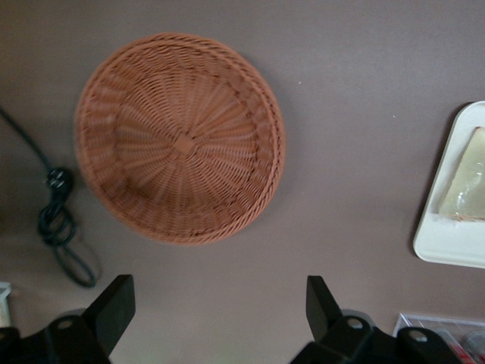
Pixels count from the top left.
Work out how the tool tip must move in its own frame to touch the basket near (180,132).
Answer: 8.2 centimetres left, 8.5 centimetres up, 29.5 centimetres forward.
